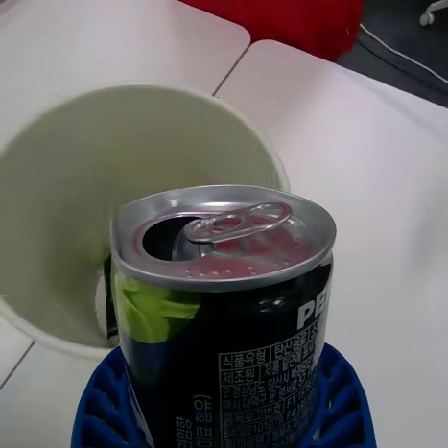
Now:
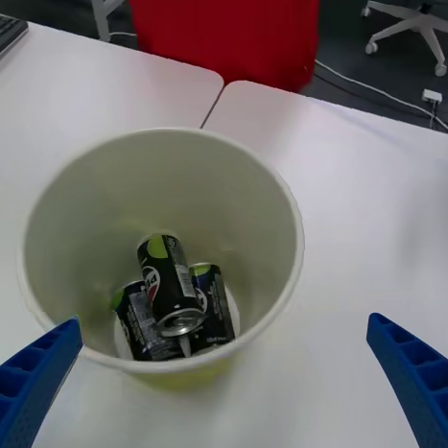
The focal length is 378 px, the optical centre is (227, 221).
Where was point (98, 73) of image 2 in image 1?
[116, 16]
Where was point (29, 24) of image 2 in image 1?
out of view
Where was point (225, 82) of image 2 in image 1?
[252, 41]
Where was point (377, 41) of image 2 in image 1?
[434, 12]
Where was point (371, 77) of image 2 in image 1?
[421, 52]
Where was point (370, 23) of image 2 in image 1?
out of view
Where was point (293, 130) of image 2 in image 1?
[316, 103]
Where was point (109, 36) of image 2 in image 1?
out of view
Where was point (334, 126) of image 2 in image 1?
[363, 102]
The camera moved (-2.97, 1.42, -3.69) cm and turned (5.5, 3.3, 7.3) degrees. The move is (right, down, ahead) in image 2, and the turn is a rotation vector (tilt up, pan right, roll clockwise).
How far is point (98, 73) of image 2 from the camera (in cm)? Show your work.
In image 1: (116, 16)
Lens distortion: small
Without the rotation = (116, 16) rotated by (-5.5, -3.3, -7.3) degrees = (75, 74)
Disparity in x = 75 − 98 = -23 px
Pixels from centre = 75 − 227 = -152 px
Depth = (focal length × move right − pixels from centre × move ahead) / disparity = (378 × (-2.97) − (-152) × (-3.69)) / (-23) = (-1122.66 − 560.88) / (-23) = -1683.54 / (-23) = 73.2 cm
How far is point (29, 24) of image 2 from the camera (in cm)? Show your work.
In image 1: out of view, so can't triangulate
Depth ≈ 80.1 cm
